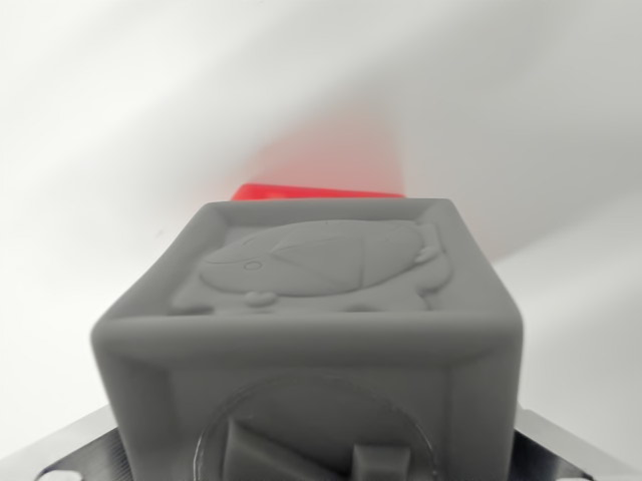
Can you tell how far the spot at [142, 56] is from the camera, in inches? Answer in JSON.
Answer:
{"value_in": 6.1}
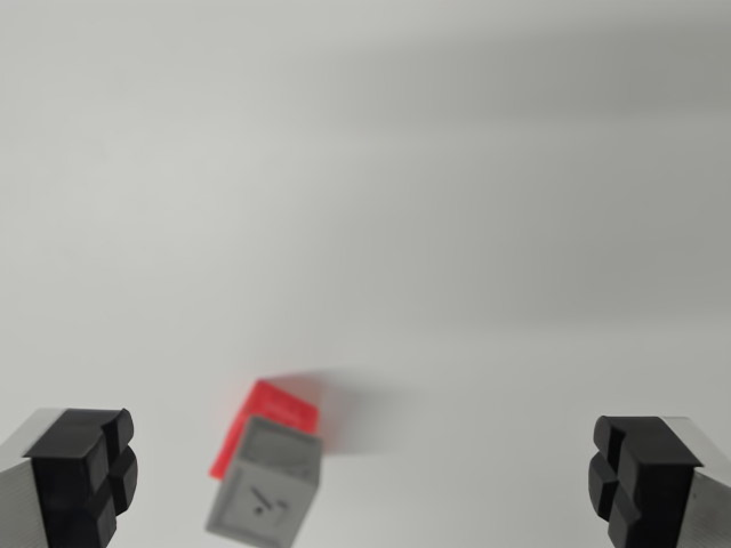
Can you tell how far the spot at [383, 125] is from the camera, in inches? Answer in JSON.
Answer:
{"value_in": 15.4}
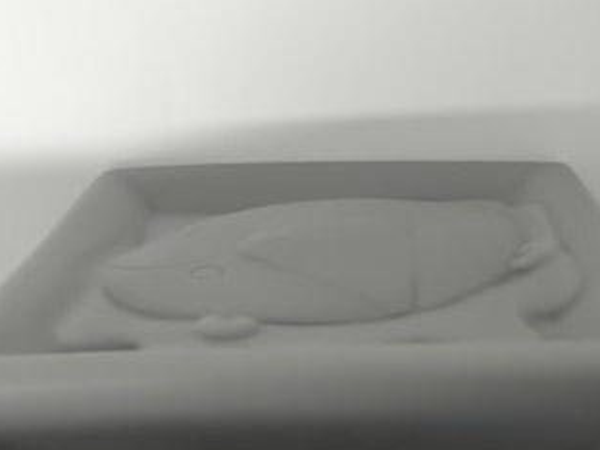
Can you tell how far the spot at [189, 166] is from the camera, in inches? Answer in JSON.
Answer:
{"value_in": 4.5}
